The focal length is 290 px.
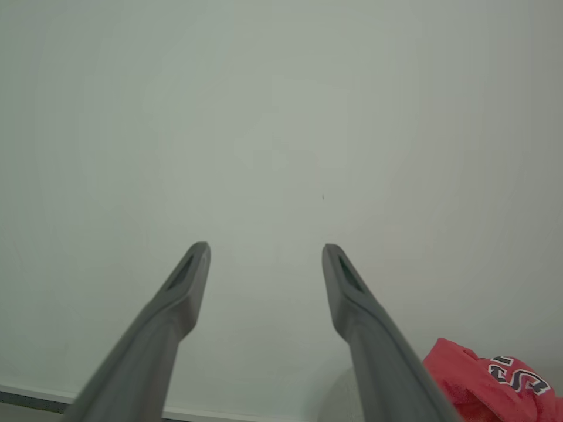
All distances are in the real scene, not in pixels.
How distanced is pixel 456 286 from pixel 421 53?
0.438 meters

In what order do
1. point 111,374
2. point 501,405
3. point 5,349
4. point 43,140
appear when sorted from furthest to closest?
point 5,349 → point 43,140 → point 501,405 → point 111,374

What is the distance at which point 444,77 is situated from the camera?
519 millimetres

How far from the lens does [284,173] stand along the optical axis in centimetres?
56.4

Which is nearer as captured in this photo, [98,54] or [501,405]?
[501,405]

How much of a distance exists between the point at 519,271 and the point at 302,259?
0.422 m

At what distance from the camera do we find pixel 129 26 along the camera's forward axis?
1.795ft

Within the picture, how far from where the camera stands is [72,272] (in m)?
0.625

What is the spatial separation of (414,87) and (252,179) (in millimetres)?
333

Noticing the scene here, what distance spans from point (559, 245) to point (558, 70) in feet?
1.028

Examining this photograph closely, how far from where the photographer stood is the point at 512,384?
0.275 meters

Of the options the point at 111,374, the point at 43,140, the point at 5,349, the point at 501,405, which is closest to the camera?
the point at 111,374

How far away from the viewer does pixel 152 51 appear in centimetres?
55.1

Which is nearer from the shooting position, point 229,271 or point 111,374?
point 111,374

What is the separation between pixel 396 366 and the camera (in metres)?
0.062

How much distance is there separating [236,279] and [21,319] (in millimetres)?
570

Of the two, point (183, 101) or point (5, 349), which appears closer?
point (183, 101)

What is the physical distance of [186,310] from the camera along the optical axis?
81mm

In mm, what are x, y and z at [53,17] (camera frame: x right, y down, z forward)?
(-450, -384, 554)

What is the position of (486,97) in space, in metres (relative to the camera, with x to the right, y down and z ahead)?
(0.357, -0.199, 0.516)

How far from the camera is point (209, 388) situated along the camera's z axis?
25.27 inches

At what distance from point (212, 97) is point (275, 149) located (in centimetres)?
15.7

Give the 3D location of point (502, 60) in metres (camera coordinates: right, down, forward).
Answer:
(0.378, -0.259, 0.507)
